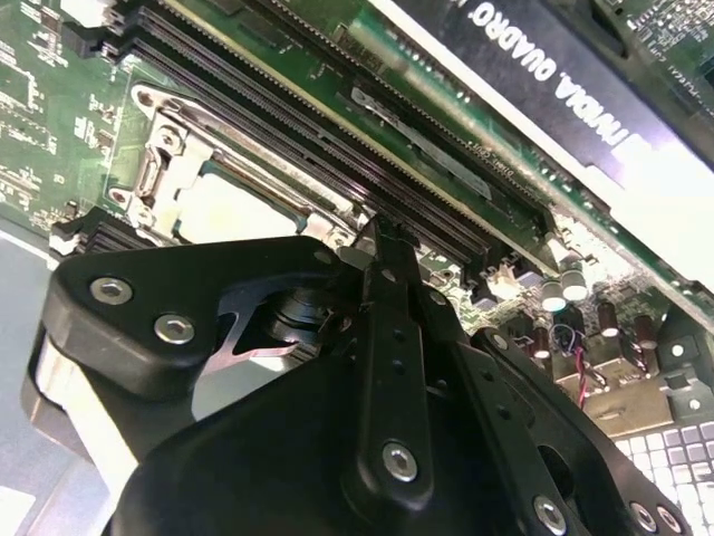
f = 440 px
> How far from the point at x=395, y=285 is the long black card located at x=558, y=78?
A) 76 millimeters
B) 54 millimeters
A)
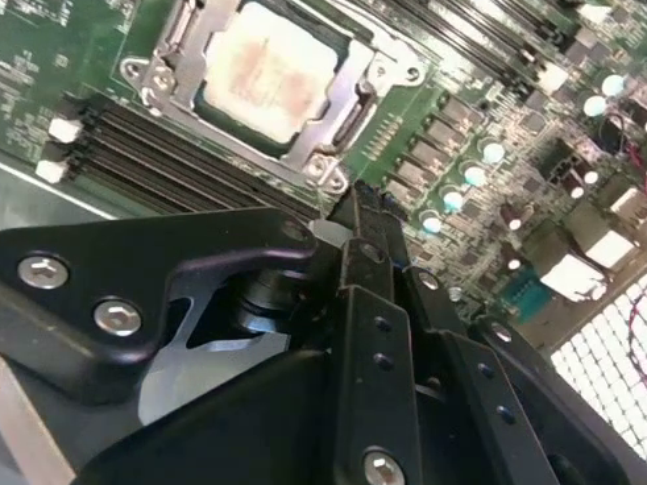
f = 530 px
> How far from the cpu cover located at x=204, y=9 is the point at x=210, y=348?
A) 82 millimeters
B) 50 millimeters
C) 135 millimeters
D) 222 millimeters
C)
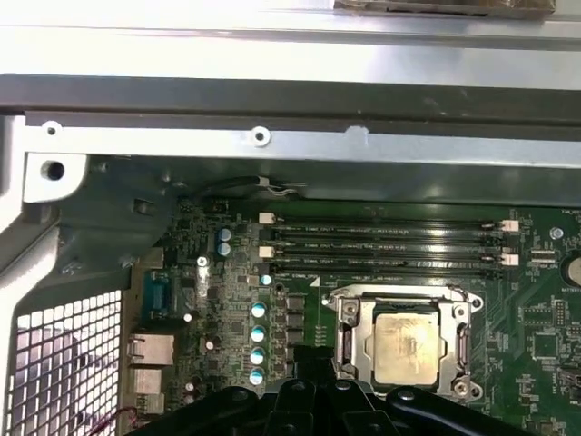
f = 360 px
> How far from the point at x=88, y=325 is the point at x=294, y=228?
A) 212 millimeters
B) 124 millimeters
B)
